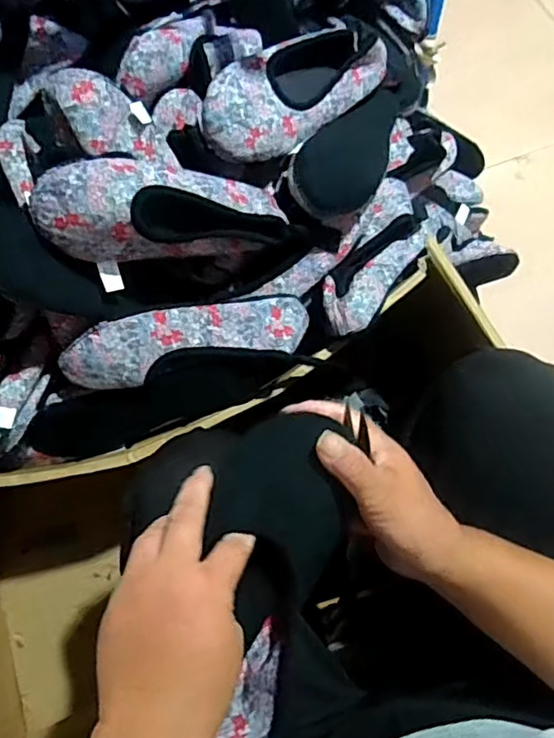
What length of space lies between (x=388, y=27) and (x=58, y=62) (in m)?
0.462

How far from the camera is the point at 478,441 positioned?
487mm

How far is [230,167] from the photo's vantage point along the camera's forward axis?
2.185ft

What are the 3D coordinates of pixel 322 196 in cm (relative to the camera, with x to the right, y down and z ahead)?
(4.9, -18.6, 63.2)

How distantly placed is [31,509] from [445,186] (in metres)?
0.816

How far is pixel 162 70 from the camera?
0.616 meters

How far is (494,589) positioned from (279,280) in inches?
15.40

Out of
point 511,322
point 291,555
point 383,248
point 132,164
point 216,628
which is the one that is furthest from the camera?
point 511,322

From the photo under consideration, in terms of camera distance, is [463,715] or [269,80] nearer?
[463,715]

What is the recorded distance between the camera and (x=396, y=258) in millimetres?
681

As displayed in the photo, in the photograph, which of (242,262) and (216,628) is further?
(242,262)

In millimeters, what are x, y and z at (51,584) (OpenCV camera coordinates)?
(-342, 327, 889)

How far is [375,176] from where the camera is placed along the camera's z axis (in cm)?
64.9

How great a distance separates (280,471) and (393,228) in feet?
1.358

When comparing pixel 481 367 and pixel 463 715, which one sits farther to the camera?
pixel 481 367

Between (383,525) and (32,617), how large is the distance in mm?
680

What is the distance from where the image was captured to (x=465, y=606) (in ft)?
1.297

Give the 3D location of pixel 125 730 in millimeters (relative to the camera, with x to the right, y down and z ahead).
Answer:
(-76, 181, 294)

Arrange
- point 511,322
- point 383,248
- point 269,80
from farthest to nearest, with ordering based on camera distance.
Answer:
point 511,322
point 383,248
point 269,80

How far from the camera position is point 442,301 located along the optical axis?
69.6cm

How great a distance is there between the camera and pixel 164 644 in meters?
0.303

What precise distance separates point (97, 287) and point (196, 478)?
0.285 m

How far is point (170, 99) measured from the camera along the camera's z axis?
65.1cm
